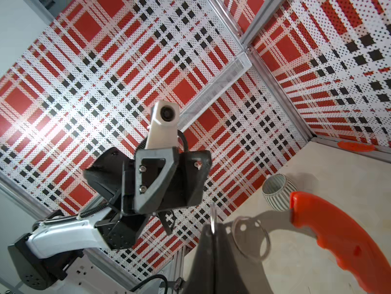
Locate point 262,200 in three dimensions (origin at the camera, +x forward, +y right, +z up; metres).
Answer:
(0.598, 0.256, -0.188)

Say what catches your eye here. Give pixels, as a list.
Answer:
- grey plate (245, 225)

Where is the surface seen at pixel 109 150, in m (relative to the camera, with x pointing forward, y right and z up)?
(0.277, -0.133, -0.005)

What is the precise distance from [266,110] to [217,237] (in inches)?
27.33

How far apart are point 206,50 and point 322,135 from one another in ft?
1.865

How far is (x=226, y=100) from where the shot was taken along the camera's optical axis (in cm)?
67.1

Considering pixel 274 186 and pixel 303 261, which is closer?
pixel 303 261

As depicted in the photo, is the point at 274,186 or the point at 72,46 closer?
the point at 274,186

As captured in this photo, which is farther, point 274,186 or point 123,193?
point 274,186

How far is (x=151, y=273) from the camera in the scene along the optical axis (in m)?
0.822

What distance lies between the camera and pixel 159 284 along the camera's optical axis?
709mm

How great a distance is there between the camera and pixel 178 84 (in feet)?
2.176

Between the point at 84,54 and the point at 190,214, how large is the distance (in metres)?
0.725

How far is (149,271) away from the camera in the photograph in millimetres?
820

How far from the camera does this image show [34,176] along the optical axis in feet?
2.433

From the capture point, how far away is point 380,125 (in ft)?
1.236

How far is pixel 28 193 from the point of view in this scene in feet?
2.478

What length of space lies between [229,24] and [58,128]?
756mm
